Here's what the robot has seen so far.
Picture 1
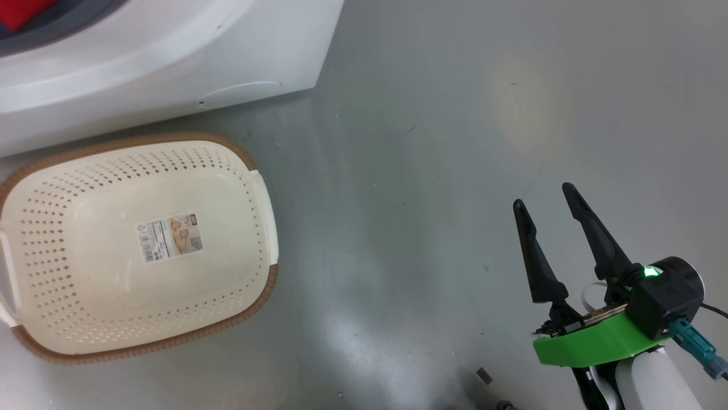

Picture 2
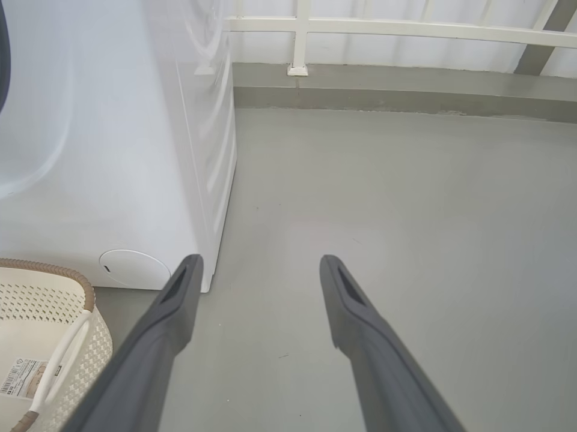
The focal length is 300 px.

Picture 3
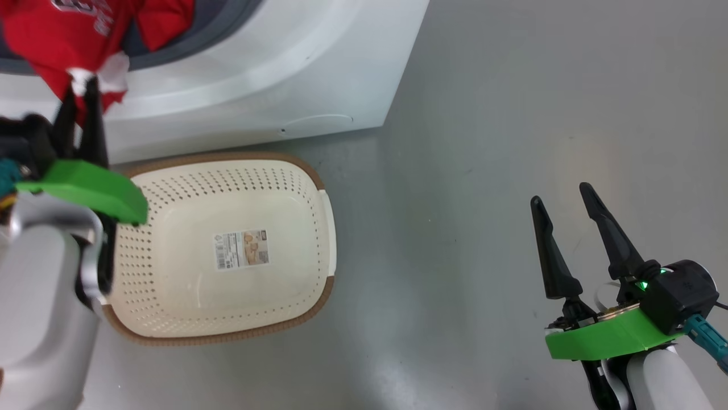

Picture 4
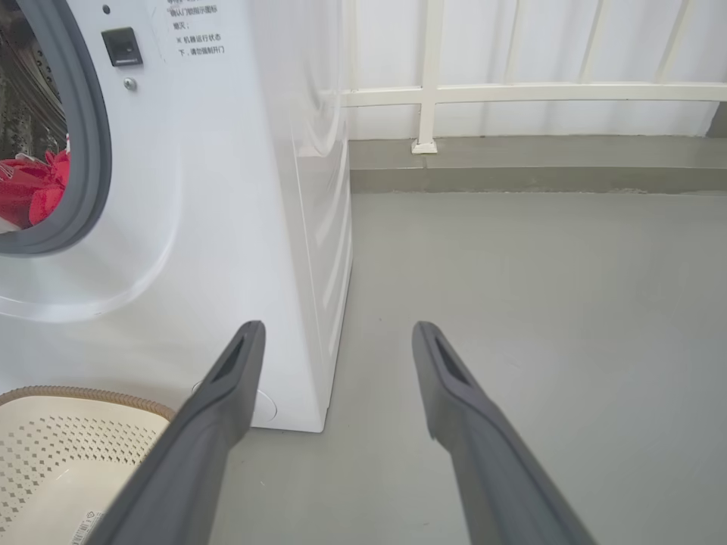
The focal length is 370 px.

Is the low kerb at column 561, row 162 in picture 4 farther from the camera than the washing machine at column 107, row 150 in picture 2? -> yes
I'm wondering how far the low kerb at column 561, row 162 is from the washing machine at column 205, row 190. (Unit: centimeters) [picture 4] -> 96.3
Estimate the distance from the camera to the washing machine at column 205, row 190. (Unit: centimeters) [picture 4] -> 25.3
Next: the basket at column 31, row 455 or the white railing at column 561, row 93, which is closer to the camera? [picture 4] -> basket
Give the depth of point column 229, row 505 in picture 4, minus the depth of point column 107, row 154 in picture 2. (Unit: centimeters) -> 14.9
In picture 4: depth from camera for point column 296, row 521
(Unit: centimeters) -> 40.4
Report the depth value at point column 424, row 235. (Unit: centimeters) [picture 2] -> 60.5
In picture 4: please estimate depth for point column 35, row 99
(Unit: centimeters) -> 52.0
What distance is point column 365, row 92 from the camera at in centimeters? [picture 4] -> 93.5
